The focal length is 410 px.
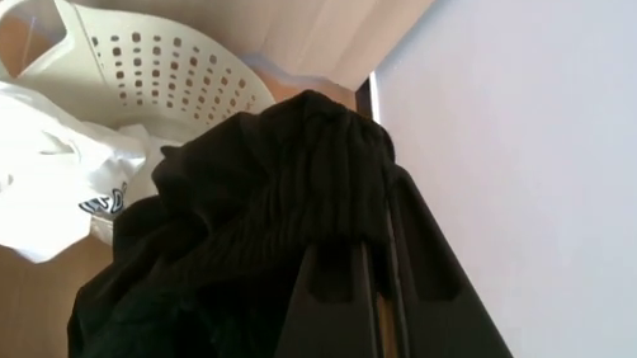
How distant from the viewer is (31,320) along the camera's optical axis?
0.777 metres

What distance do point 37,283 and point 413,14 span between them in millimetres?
951

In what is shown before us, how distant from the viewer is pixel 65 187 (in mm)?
565

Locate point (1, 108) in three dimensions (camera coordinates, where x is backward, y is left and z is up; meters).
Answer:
(-0.554, 0.411, 0.091)

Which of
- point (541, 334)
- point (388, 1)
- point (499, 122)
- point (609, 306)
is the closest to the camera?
point (609, 306)

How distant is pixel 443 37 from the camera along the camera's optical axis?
0.882 m

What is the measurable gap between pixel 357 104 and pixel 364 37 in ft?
0.735

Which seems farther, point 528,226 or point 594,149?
point 528,226

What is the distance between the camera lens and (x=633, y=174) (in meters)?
0.488

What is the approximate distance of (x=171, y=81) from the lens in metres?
0.866

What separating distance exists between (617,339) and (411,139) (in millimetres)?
575

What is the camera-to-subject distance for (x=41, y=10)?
2.989 ft

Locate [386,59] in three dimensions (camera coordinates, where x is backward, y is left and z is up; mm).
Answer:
(-1105, -183, 320)

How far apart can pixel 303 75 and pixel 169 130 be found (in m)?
0.425

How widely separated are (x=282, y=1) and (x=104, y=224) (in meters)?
0.615

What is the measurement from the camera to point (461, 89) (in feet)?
2.666

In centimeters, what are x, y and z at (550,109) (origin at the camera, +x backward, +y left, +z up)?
(-61.3, -35.3, 10.5)

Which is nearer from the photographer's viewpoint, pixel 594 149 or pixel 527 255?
pixel 594 149

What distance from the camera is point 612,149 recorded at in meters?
0.517

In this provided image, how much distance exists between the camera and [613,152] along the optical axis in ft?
1.688

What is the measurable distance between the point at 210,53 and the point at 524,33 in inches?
21.80

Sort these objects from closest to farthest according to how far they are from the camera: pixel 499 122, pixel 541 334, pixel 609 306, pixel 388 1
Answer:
1. pixel 609 306
2. pixel 541 334
3. pixel 499 122
4. pixel 388 1

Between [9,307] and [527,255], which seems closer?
[527,255]
